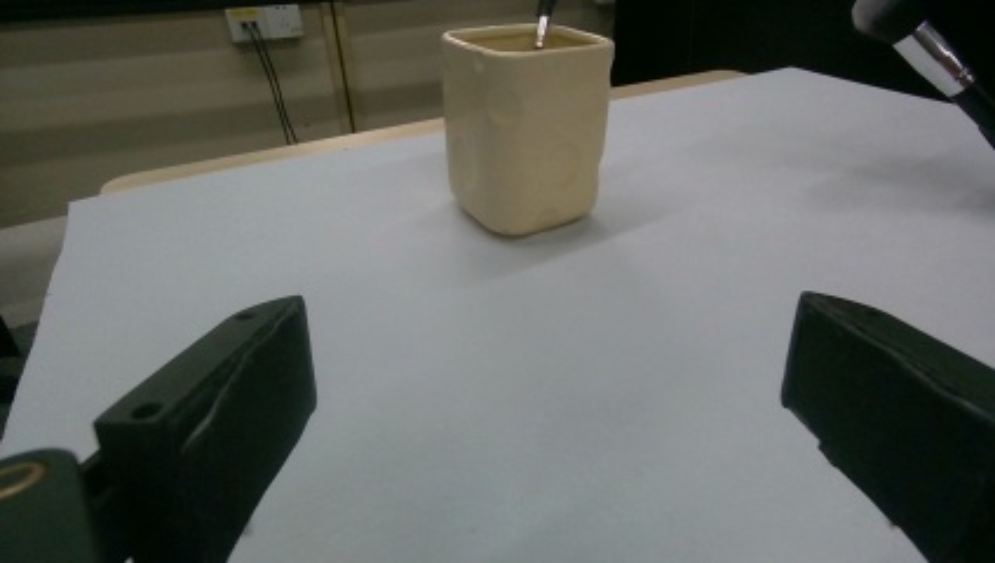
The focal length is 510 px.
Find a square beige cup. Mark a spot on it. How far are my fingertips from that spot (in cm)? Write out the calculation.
Where the fingertips would meet: at (541, 315), depth ≈ 11.4 cm
Square beige cup: at (524, 92), depth ≈ 26.0 cm
Ahead = object depth − fingertip depth = 26.0 − 11.4 = 14.6 cm
Right of the fingertips ≈ 0.4 cm
Down from the fingertips ≈ -10.4 cm
Total distance = √(ahead² + right² + down²) = √(14.6² + 0.4² + (-10.4)²) = 17.9 cm
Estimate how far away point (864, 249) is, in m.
0.308
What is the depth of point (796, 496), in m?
0.176
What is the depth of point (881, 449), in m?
0.073
